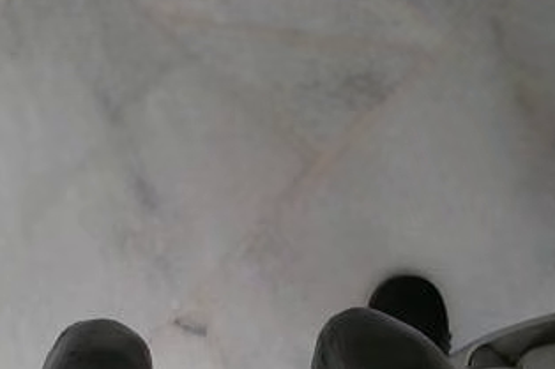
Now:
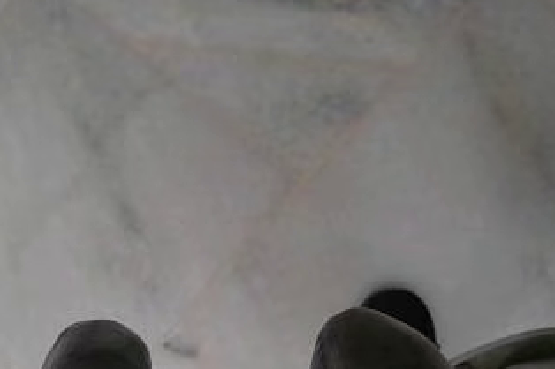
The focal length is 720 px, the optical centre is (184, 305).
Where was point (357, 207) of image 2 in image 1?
[376, 191]
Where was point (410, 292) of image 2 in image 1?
[425, 279]
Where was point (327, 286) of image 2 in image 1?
[342, 270]
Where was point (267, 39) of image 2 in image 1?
[293, 18]
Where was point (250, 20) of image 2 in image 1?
out of view
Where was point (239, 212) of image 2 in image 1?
[256, 192]
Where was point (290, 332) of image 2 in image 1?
[302, 315]
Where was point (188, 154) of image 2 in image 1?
[207, 131]
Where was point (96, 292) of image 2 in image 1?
[108, 266]
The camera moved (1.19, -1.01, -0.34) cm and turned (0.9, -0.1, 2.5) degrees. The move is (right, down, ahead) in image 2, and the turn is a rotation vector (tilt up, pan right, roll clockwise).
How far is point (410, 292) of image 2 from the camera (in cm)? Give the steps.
Match in image 1: (425, 279)
Lens distortion: small
Without the rotation = (425, 279) rotated by (-0.9, 0.1, -2.5) degrees = (425, 280)
Disparity in x = 425 - 410 = 15 px
Pixels from centre = 425 - 184 = 241 px
Depth = (focal length * move right - pixels from centre * move ahead) / disparity = (720 * 1.19 - 241 * (-0.34)) / 15 = (856.8 - (-81.94)) / 15 = 938.74 / 15 = 62.6 cm
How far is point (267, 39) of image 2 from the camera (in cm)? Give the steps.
Match in image 1: (293, 18)
Lens distortion: small
Without the rotation = (293, 18) rotated by (-0.9, 0.1, -2.5) degrees = (281, 26)
Disparity in x = 281 - 267 = 14 px
Pixels from centre = 281 - 184 = 97 px
Depth = (focal length * move right - pixels from centre * move ahead) / disparity = (720 * 1.19 - 97 * (-0.34)) / 14 = (856.8 - (-32.98)) / 14 = 889.78 / 14 = 63.6 cm
